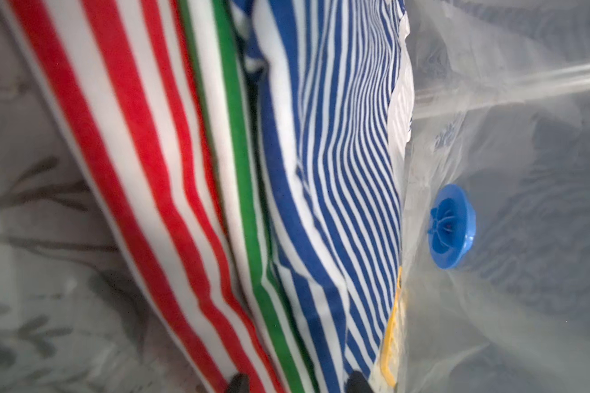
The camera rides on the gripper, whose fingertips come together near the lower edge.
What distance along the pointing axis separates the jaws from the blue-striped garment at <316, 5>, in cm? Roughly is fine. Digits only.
3
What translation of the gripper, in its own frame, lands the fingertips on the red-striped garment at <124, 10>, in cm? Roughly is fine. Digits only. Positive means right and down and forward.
-3, -9, -1
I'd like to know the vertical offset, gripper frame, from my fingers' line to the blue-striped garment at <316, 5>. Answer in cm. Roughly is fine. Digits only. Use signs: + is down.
-10
